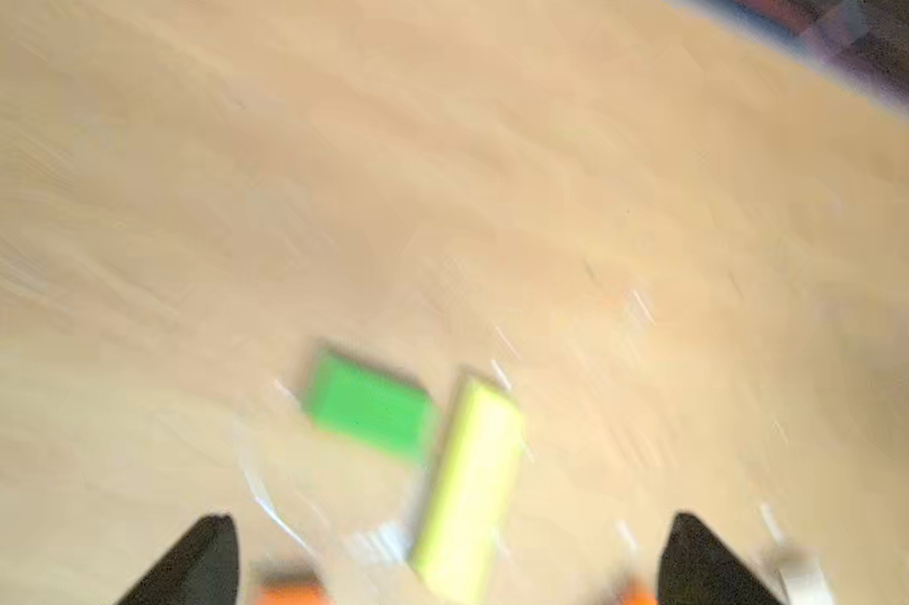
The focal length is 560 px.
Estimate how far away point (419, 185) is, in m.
0.35
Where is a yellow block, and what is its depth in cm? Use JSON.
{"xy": [475, 479], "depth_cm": 28.3}
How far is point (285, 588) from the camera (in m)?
0.24
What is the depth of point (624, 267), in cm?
37.3
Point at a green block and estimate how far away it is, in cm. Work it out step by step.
Position in the image: (370, 406)
Endpoints: (312, 384), (433, 430)
Span in the image = √((433 − 312)² + (430 − 384)²) = 129 px
Physical span ≈ 6.5 cm
Depth = focal length × physical span ÷ span in the image = 560 × 6.5 ÷ 129 = 28.2 cm
